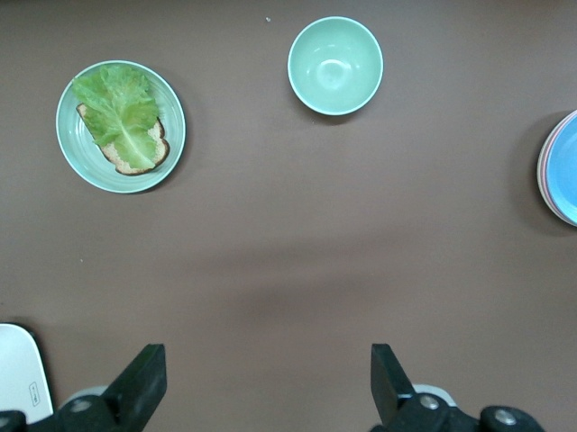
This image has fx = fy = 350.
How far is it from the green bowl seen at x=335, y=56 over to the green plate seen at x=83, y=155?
roughly 42.2 cm
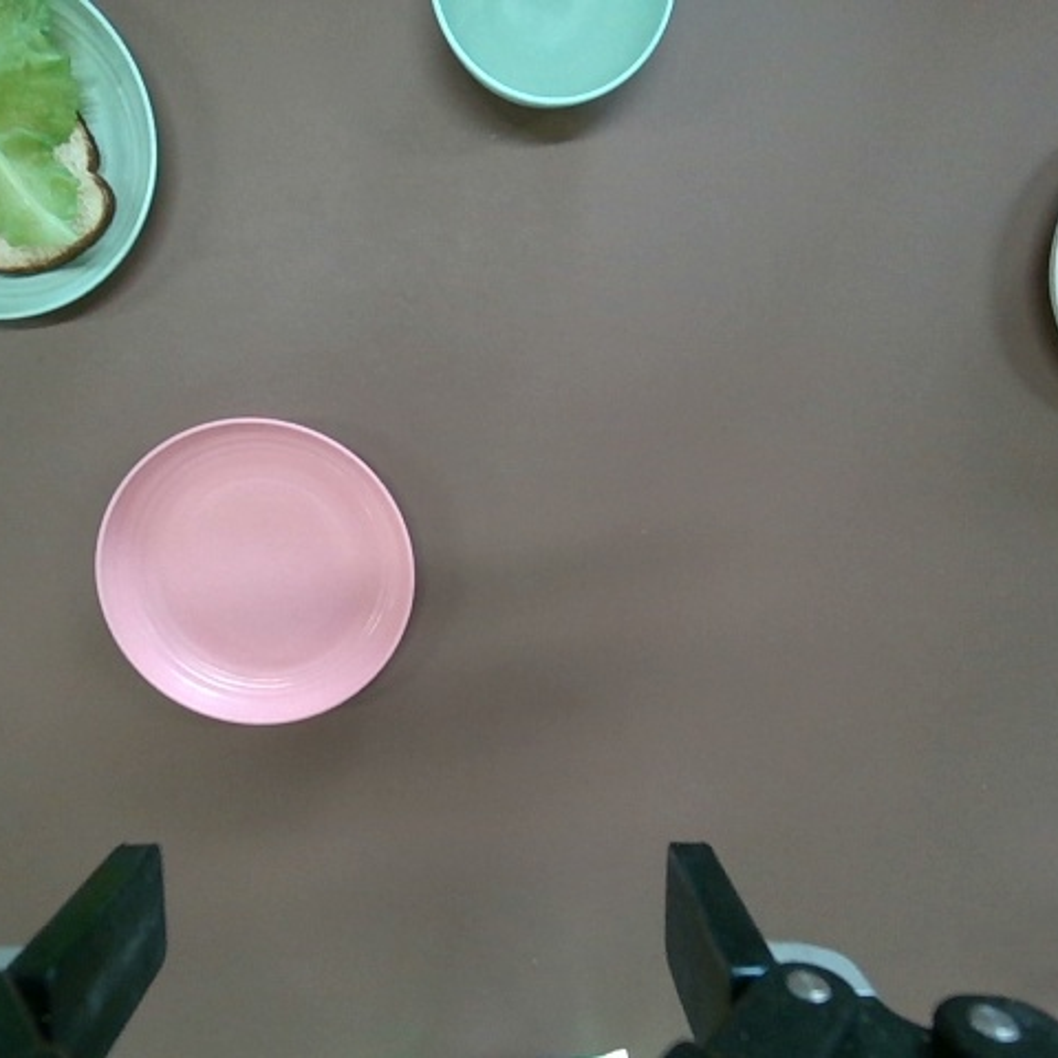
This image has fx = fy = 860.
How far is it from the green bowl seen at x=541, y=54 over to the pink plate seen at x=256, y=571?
roughly 36.3 cm
